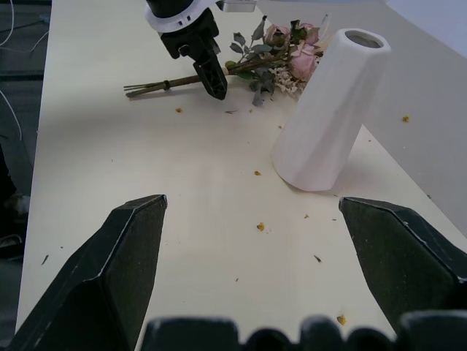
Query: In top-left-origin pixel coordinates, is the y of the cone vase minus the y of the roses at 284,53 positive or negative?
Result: Positive
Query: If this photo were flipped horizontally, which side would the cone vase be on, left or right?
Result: Left
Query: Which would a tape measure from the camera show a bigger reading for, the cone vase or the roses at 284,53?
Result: The roses
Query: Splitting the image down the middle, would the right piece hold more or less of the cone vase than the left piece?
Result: More
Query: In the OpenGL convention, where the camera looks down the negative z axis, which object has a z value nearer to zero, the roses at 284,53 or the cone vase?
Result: The cone vase
